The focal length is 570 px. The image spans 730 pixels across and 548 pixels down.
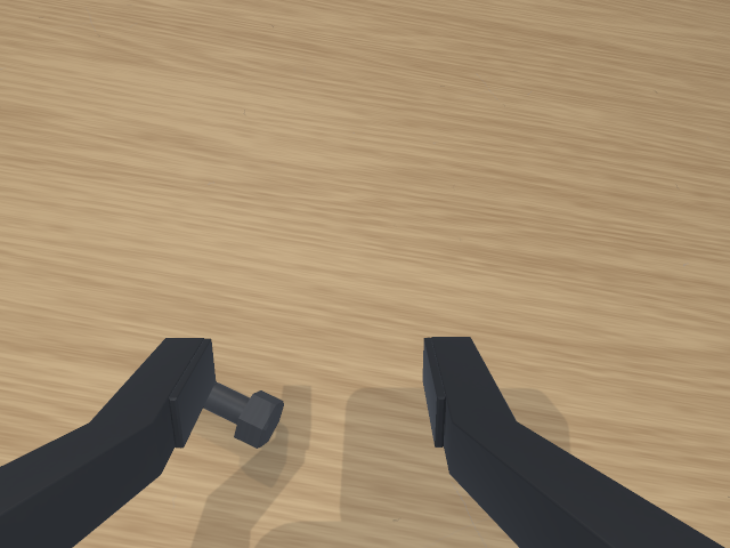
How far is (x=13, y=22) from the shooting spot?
1.153 ft

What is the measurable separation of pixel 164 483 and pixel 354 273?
0.124m

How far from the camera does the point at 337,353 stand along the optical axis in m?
0.257

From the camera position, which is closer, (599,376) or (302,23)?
(599,376)

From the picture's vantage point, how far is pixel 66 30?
352 mm

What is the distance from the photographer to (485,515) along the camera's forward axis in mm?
227

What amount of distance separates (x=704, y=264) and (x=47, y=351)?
1.070 ft

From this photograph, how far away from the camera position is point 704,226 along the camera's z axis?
31.6 centimetres

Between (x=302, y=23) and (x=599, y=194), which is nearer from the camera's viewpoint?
(x=599, y=194)

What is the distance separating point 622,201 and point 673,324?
77mm

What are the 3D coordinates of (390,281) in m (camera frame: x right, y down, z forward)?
(0.013, 0.004, 0.279)

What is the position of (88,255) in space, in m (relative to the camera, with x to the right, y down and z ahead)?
(-0.133, -0.009, 0.272)

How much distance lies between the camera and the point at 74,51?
1.125 ft

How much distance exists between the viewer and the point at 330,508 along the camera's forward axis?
22.3cm

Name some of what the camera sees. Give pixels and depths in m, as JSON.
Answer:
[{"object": "bolt", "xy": [246, 413], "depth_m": 0.220}]

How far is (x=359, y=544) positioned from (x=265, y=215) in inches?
6.36

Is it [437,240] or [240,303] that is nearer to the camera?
[240,303]

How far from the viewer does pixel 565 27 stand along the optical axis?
400 millimetres
